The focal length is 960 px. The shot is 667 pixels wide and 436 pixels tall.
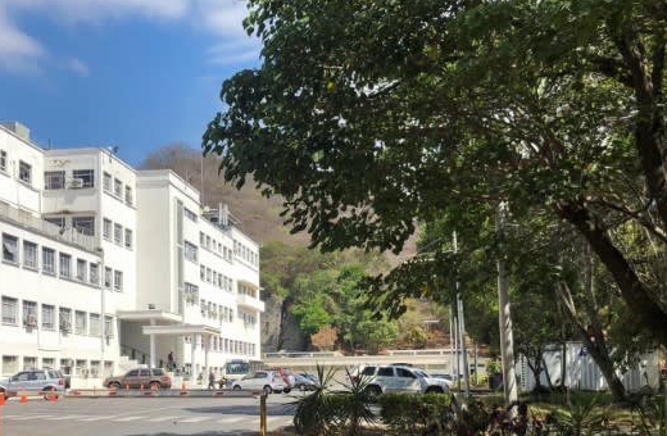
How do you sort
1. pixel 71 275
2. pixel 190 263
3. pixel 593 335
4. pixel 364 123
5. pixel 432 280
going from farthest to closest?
pixel 190 263
pixel 71 275
pixel 593 335
pixel 432 280
pixel 364 123

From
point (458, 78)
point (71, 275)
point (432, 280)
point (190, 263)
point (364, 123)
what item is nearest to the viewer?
point (458, 78)

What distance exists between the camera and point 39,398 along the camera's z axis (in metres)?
42.6

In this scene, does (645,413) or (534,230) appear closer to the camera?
(645,413)

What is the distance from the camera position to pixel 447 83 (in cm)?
1058

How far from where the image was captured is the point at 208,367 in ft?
250

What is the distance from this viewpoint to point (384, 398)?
1716 cm

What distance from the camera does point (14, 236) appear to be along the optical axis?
5443 cm

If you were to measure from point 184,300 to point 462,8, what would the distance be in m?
64.2

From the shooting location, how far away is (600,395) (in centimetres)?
1187

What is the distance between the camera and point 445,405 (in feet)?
52.8

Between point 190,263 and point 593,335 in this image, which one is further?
point 190,263

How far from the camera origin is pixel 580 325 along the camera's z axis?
97.2 ft

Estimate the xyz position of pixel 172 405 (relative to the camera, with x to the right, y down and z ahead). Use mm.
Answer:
(-5861, 6852, 34501)

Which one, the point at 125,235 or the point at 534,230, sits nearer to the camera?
the point at 534,230

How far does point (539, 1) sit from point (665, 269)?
453 inches

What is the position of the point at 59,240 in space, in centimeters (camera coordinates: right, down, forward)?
(-1758, 144, 6042)

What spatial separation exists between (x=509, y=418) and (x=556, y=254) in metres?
3.29

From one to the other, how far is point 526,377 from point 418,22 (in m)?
40.0

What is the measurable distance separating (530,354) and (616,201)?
2932cm

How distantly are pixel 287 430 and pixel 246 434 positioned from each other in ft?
7.19

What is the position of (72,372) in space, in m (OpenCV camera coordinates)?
(-16.91, 10.03, 60.95)

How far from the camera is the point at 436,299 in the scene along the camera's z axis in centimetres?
1464
